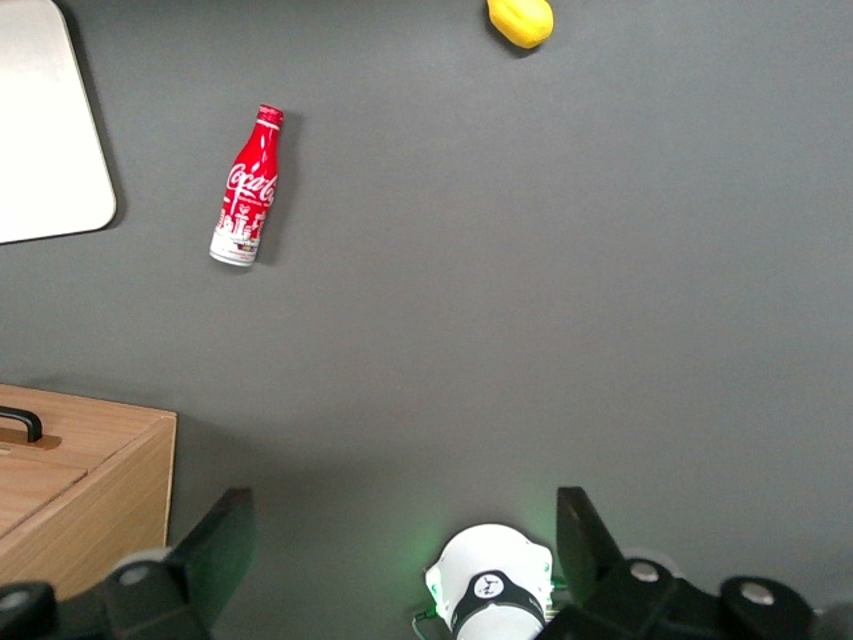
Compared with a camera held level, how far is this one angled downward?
78°
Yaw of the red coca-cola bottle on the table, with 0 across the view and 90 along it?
70°
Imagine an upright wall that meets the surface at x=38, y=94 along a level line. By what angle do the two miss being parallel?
90°
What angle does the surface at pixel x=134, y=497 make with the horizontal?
87°
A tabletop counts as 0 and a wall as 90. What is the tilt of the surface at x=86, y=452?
89°
